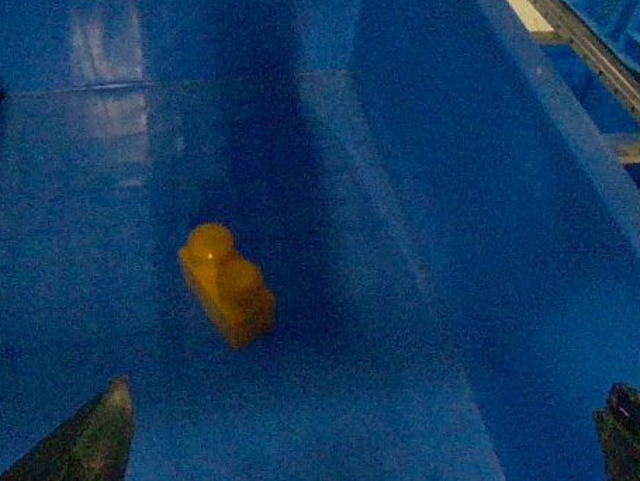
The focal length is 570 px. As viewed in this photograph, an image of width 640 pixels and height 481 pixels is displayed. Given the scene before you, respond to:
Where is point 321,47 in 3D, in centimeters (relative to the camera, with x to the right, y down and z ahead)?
(0.1, -17.2, 52.4)

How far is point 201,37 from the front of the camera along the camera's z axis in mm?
496

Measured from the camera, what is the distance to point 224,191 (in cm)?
44.5

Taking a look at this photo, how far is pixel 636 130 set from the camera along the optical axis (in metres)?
0.66

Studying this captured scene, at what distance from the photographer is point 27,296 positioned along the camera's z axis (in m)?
0.38

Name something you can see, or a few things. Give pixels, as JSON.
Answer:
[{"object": "deep blue bin", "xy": [497, 259]}]

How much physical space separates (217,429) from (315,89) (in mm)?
324

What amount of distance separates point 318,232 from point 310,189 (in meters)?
0.04

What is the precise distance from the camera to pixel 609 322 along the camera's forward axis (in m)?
0.23

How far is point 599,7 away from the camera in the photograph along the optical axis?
2.200 feet

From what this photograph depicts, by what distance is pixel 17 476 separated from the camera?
0.07 metres

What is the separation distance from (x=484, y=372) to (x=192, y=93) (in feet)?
1.13

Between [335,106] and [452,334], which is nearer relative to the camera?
[452,334]

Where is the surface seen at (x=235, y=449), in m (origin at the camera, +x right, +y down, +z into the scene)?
(-0.048, 0.119, 0.316)

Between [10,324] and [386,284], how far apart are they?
9.82 inches

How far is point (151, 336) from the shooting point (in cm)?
36.1

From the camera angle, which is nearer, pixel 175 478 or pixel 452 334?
pixel 175 478

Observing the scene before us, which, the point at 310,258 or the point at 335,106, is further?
the point at 335,106
